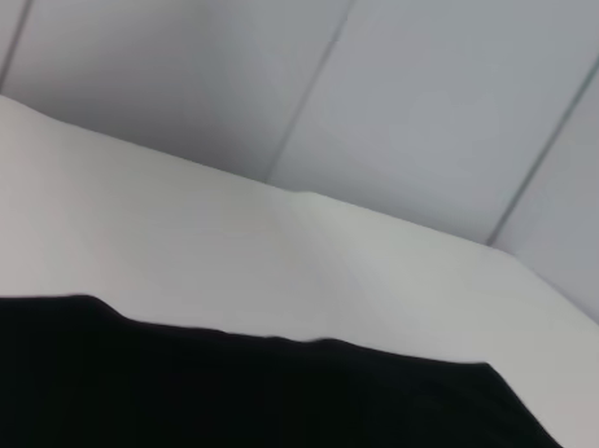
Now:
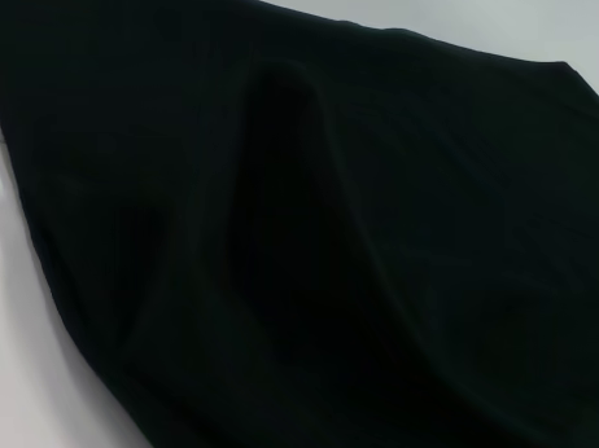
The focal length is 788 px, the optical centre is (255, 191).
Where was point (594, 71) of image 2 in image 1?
[511, 356]
